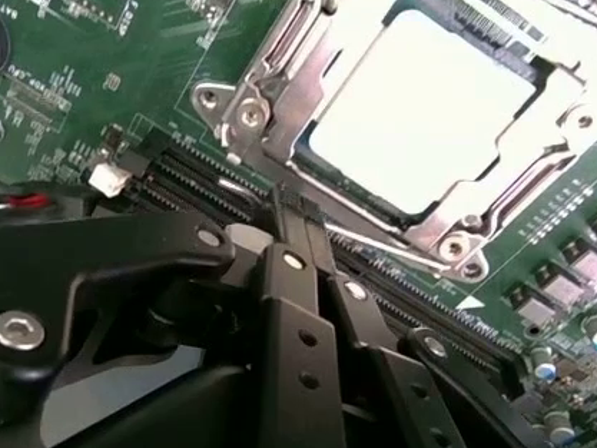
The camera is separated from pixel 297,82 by 0.147 m.
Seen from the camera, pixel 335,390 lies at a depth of 0.083 m.
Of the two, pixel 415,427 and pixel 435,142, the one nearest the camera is pixel 415,427.
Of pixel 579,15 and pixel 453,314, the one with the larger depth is pixel 453,314.
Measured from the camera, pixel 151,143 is 0.154 m away.
